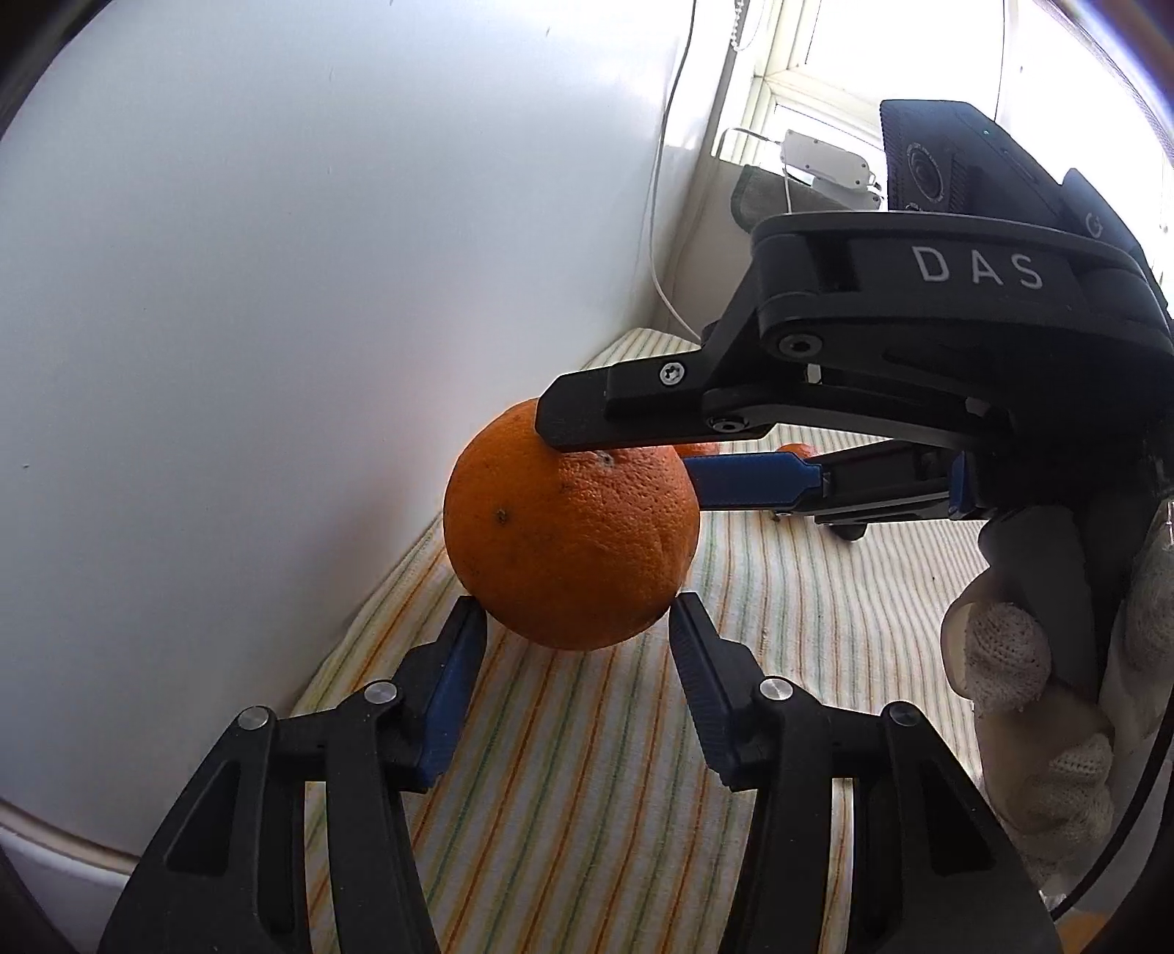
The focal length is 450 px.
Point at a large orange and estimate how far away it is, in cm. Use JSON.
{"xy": [577, 548], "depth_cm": 10.2}
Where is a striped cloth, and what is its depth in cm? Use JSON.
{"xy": [577, 826], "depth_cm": 9.8}
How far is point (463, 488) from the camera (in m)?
0.11
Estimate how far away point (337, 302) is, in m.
0.08
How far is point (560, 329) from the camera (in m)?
0.23
